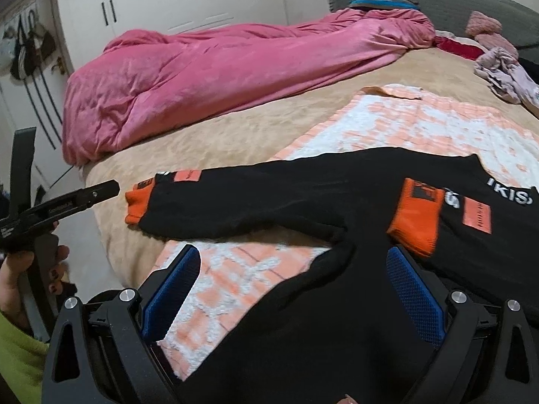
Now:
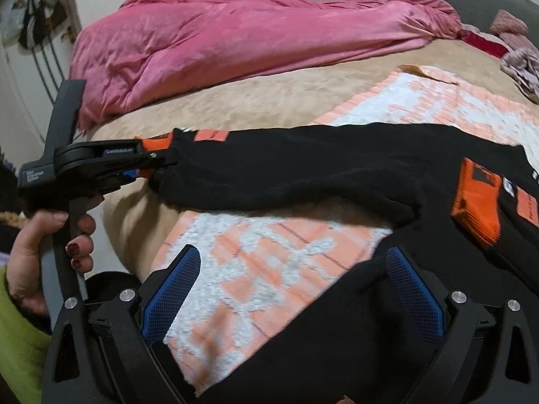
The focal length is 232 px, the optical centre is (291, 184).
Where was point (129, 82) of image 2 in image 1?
[118, 123]
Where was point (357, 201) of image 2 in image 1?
[294, 227]
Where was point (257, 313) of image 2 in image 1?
[223, 316]
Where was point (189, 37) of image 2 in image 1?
[168, 79]
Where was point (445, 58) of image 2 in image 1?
[414, 71]
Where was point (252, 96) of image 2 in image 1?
[224, 134]
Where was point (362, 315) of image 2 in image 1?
[294, 315]
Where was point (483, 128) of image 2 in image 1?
[440, 141]
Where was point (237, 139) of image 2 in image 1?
[208, 178]
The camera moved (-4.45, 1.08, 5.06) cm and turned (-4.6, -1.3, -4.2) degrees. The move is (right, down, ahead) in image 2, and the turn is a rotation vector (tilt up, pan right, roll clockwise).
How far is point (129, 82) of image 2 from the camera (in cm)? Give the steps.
Same point in image 1: (118, 123)
Lens distortion: too large to triangulate
Depth ≈ 39.0 cm
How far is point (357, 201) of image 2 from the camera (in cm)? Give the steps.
Same point in image 1: (294, 227)
Lens distortion: small
With the camera's turn undone = (294, 227) rotated by (4.6, 1.3, 4.2) degrees = (297, 208)
Disparity in x = 297 - 357 = -60 px
Pixels from centre = 297 - 291 = 6 px
Depth = (focal length * move right - pixels from centre * move ahead) / disparity = (232 * (-4.45) - 6 * 5.06) / (-60) = (-1032.4 - 30.36) / (-60) = -1062.76 / (-60) = 17.7 cm
